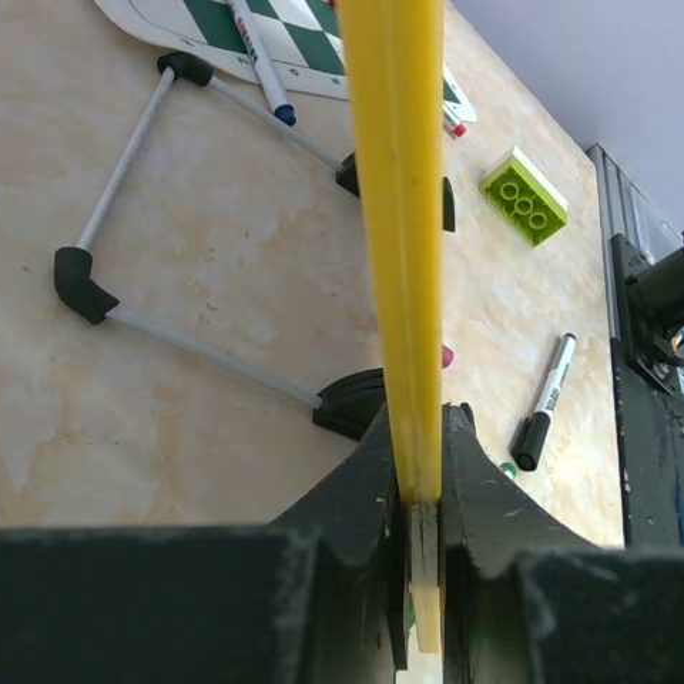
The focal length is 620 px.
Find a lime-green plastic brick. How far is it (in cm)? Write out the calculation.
Position in the image: (523, 195)
Opposite edges: (494, 166), (557, 230)
Span in the image = √((557 - 494)² + (230 - 166)²) = 90 px
Real span ≈ 6.9 cm
Depth = focal length · real span / span in the image = 620 · 6.9 / 90 = 47.5 cm
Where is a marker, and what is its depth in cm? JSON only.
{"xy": [262, 64], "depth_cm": 32.2}
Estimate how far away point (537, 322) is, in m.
0.42
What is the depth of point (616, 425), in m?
0.43
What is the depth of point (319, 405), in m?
0.24
